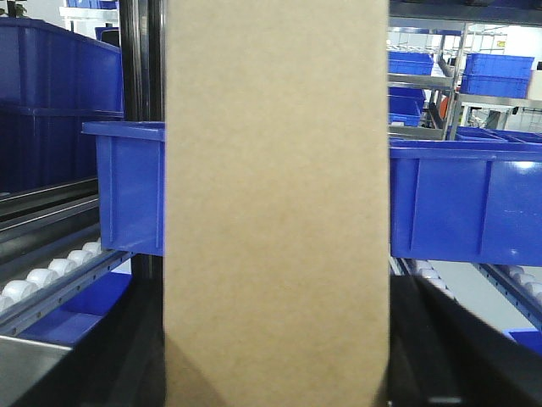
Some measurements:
If you measured straight from pixel (285, 313) to the narrow tan cardboard box at (276, 203) with a ruler, what would you get, in centimetres? Number only. Answer: 2.2
Need the farther of the narrow tan cardboard box at (276, 203) and pixel (34, 164) from the camera. Answer: pixel (34, 164)
How far does pixel (63, 282) lie from the point of view of this shot, in centimetres? Number only. Answer: 49.7
Is distance camera to pixel (74, 67) smaller than 200 centimeters? Answer yes or no. Answer: yes
From pixel (63, 282), how far is pixel (34, 164), in centimetres? Number only. Answer: 33.7
Who's closer to the camera, pixel (90, 264) or pixel (336, 371)? Answer: pixel (336, 371)
